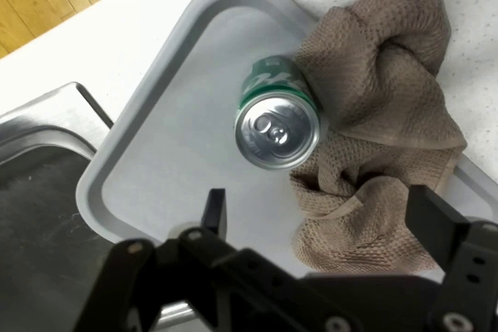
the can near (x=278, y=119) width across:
5 centimetres
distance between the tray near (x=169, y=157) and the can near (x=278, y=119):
17 centimetres
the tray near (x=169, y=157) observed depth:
34 centimetres
